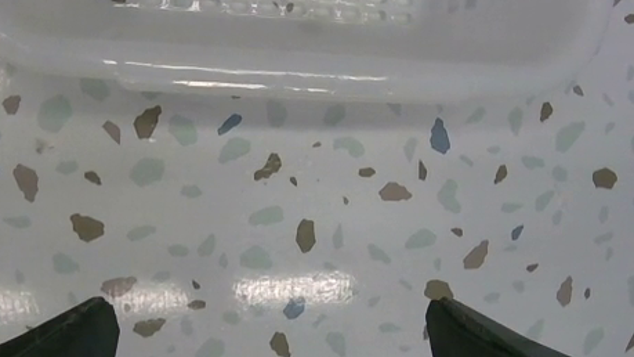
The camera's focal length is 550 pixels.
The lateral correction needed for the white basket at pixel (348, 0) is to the right.
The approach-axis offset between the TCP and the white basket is 22.3 cm.
